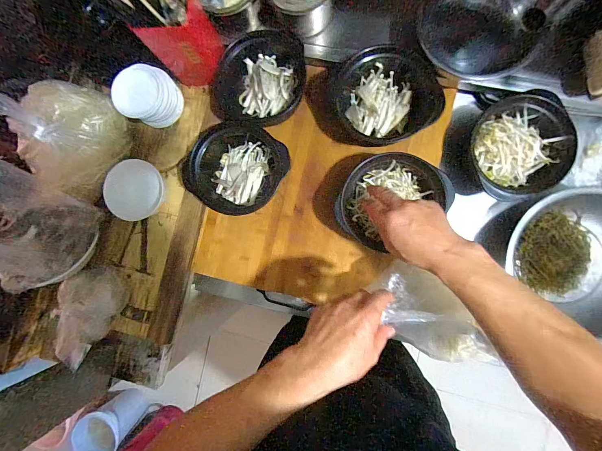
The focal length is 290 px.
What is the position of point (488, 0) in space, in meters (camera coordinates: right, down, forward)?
(0.311, -0.373, 0.478)

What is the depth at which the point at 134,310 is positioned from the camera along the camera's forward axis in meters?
0.60

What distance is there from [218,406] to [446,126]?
1.946 ft

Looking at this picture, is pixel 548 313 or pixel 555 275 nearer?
pixel 548 313

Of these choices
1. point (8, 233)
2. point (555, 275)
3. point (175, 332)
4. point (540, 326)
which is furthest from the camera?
point (175, 332)

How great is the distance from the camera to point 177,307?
0.59 meters

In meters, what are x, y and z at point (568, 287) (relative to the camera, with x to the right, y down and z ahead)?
(0.509, 0.119, 0.549)

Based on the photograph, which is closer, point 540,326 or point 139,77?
point 540,326

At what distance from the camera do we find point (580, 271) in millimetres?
539

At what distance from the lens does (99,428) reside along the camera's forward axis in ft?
4.66

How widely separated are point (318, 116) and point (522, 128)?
36.2 centimetres

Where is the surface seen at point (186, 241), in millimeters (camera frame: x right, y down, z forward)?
(-236, 33, 597)

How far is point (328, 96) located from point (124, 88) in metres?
0.37

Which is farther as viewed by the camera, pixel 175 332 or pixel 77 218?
pixel 175 332

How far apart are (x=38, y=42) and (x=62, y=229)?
19.10 inches

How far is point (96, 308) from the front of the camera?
0.55 m

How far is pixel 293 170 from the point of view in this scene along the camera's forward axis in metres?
0.58

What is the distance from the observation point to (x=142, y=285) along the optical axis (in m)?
0.60

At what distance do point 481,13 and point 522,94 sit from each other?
0.16 metres

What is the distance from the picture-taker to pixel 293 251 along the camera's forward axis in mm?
589

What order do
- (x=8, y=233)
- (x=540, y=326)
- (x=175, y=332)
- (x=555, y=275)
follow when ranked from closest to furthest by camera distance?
(x=540, y=326)
(x=8, y=233)
(x=555, y=275)
(x=175, y=332)

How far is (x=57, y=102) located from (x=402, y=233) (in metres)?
0.60

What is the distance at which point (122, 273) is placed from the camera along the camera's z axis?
0.58 m
